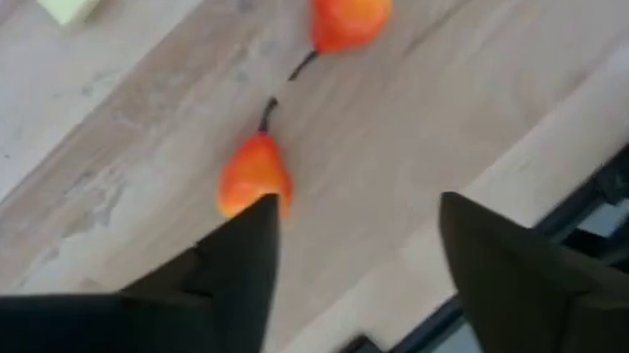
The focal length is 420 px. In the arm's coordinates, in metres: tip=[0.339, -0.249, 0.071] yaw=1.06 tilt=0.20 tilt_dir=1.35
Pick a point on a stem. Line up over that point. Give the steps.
Stem: at (271, 105)
Spot straight below the gripper: (312, 131)
Gap right in the picture ≈ -0.017 m
Gap up in the picture ≈ 0.012 m
Picture right, in the arm's axes = (cos(yaw), sin(yaw)) = (cos(1.06), sin(1.06)) = (0.489, 0.872)
Picture up, in the arm's axes = (-sin(yaw), cos(yaw)) = (-0.872, 0.489)
Move = gap right × picture right + gap up × picture up = -0.017 × (0.489, 0.872) + 0.012 × (-0.872, 0.489) = (-0.019, -0.009) m
Target = tip + move = (0.339, -0.249) + (-0.019, -0.009) = (0.320, -0.258) m
Distance to move = √((-0.019)² + (-0.009)²) = 0.021 m
Lined up before moving (within 0.02 m)? 0.021 ≥ 0.02, so no
